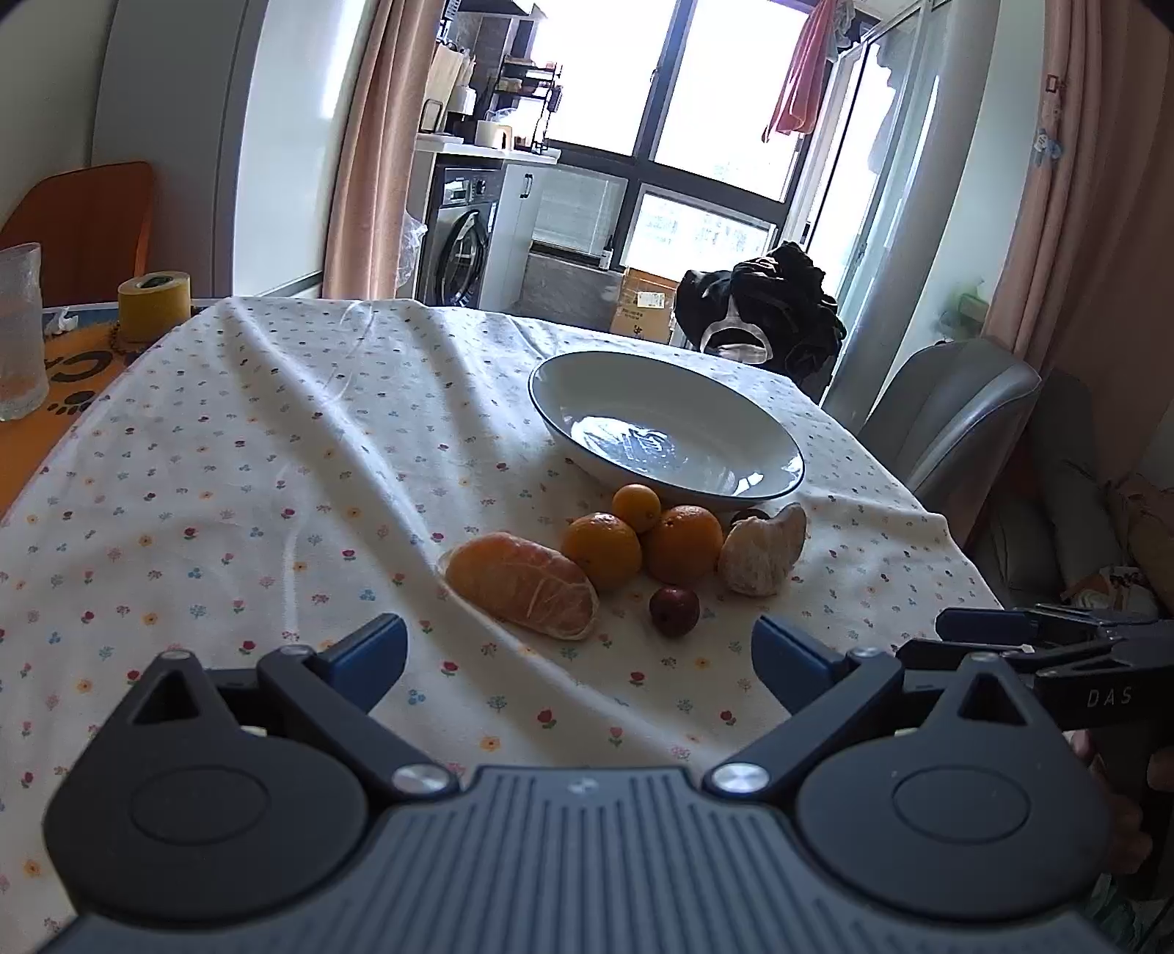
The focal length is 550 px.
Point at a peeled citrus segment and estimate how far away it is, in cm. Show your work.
Pixel: (511, 577)
Opposite edges: (447, 555), (597, 609)
Span in pixels = sqrt((597 - 447)**2 + (609 - 555)**2) = 159 px
Real span ~ 7.5 cm
Distance from the camera = focal length * real span / span in pixels = 550 * 7.5 / 159 = 25.9 cm
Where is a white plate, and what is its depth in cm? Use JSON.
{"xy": [629, 419], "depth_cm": 42.8}
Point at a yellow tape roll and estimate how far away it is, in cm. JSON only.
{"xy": [152, 303], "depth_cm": 36.5}
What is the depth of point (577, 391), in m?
0.415
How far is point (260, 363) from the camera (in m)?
0.365
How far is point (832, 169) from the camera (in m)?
1.827
